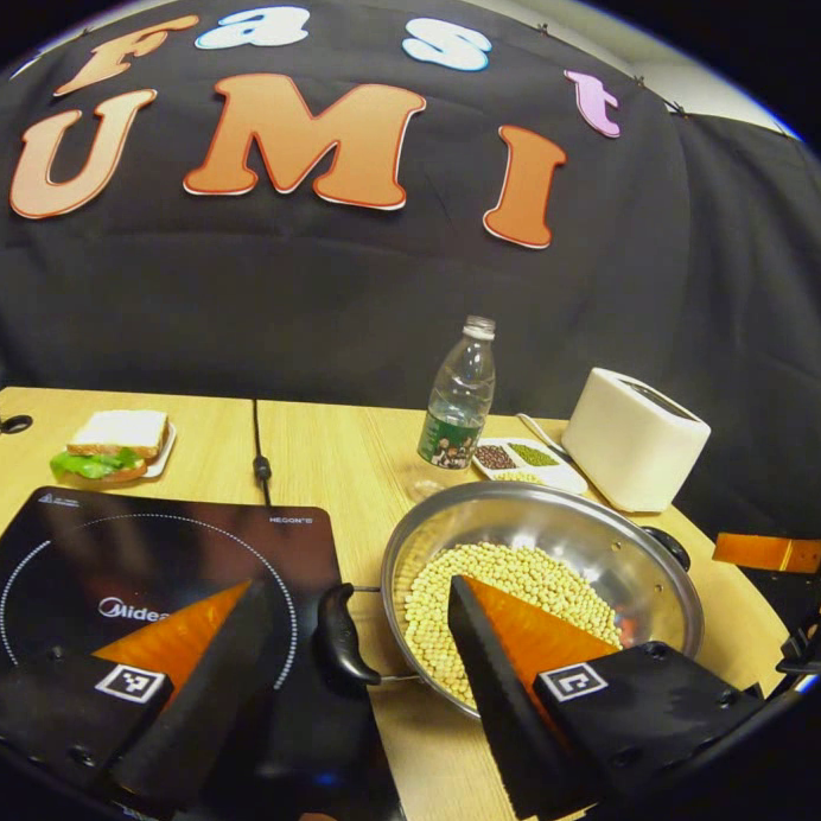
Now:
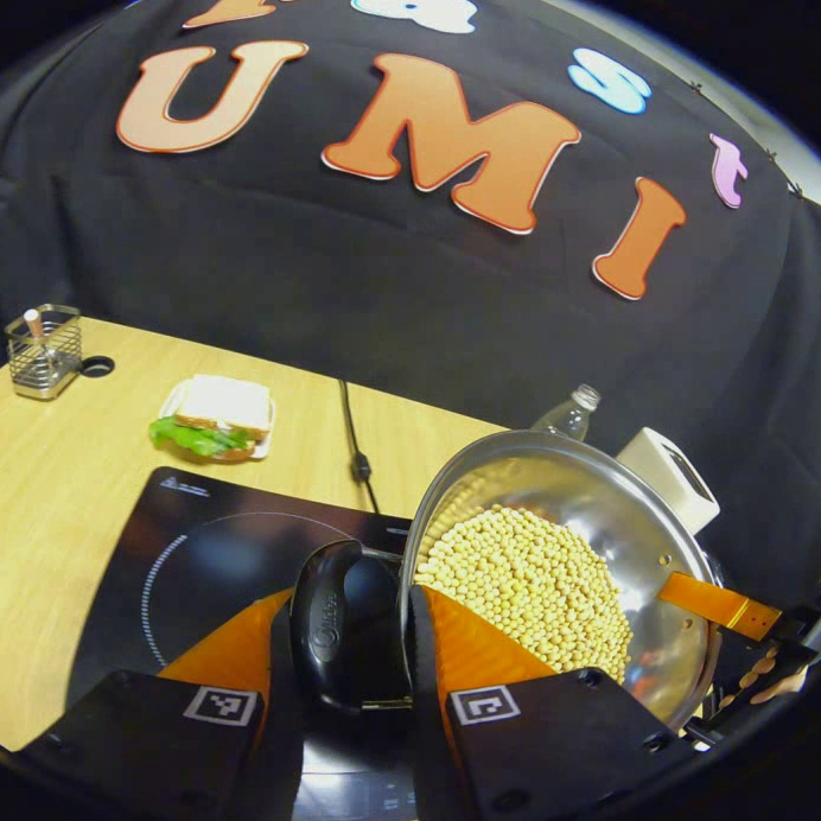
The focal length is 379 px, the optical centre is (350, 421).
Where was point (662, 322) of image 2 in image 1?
[581, 263]
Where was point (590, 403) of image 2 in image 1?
[485, 333]
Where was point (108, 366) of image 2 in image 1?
[27, 423]
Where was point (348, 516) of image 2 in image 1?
[230, 511]
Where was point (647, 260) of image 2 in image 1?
[540, 205]
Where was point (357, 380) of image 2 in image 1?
[272, 396]
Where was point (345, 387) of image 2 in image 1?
[256, 404]
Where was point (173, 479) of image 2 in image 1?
[50, 495]
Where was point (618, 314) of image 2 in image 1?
[530, 266]
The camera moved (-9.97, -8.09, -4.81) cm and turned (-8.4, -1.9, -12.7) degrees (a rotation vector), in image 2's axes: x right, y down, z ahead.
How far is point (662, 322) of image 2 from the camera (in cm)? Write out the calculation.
In image 1: (581, 263)
Lens distortion: too large to triangulate
Estimated depth ~ 54.4 cm
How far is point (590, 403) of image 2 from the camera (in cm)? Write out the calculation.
In image 1: (485, 333)
Lens distortion: too large to triangulate
Estimated depth ~ 34.4 cm
